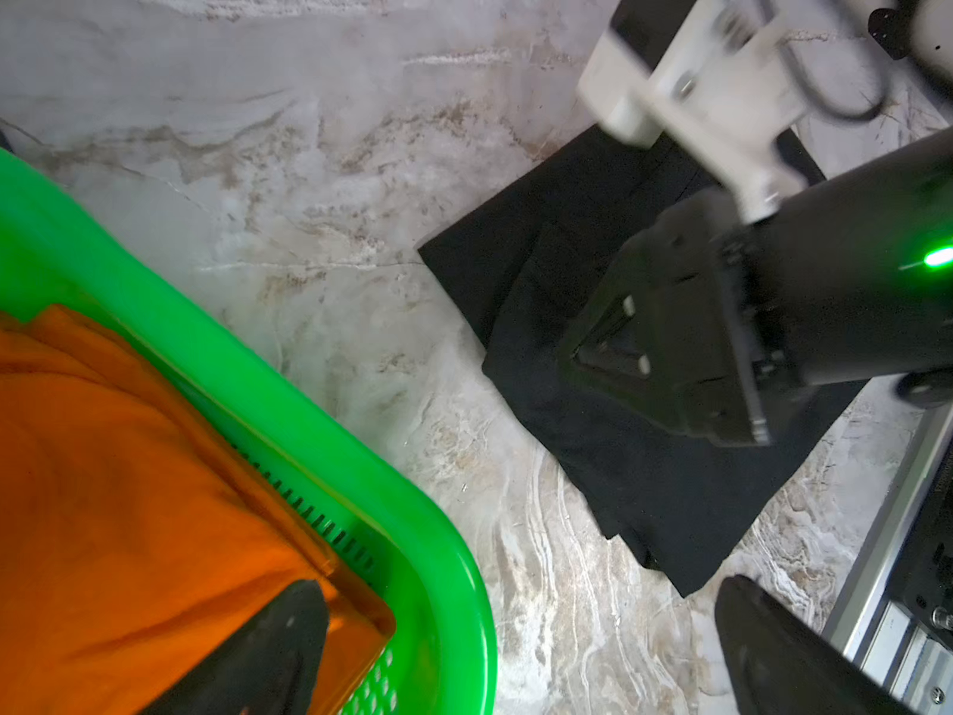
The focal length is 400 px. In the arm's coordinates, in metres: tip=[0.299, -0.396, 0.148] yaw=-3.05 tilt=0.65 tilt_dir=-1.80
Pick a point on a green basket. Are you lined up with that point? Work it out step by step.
Green basket: pixel (426, 572)
Spot straight below the gripper: (470, 502)
Offset right in the picture ~ -0.022 m
Offset up in the picture ~ -0.013 m
Picture right, in the arm's axes = (cos(yaw), sin(yaw)) = (cos(-3.05), sin(-3.05)) = (-0.996, -0.091)
Picture up, in the arm's axes = (-sin(yaw), cos(yaw)) = (0.091, -0.996)
Move = offset right * picture right + offset up * picture up = -0.022 * (-0.996, -0.091) + (-0.013) * (0.091, -0.996) = (0.021, 0.015) m
New position = tip + move = (0.299, -0.396) + (0.021, 0.015) = (0.320, -0.381) m
Distance to move = sqrt(0.021**2 + 0.015**2) = 0.026 m
Lined up (within 0.02 m)? 0.026 >= 0.02, so no
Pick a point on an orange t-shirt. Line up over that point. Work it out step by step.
Orange t-shirt: pixel (132, 542)
Spot straight below the gripper: (470, 502)
Offset right in the picture ~ -0.142 m
Offset up in the picture ~ -0.006 m
Picture right, in the arm's axes = (cos(yaw), sin(yaw)) = (cos(-3.05), sin(-3.05)) = (-0.996, -0.091)
Picture up, in the arm's axes = (-sin(yaw), cos(yaw)) = (0.091, -0.996)
Move = offset right * picture right + offset up * picture up = -0.142 * (-0.996, -0.091) + (-0.006) * (0.091, -0.996) = (0.141, 0.019) m
New position = tip + move = (0.299, -0.396) + (0.141, 0.019) = (0.440, -0.377) m
Distance to move = sqrt(0.141**2 + 0.019**2) = 0.142 m
Already lined up (within 0.02 m)? 0.142 >= 0.02, so no
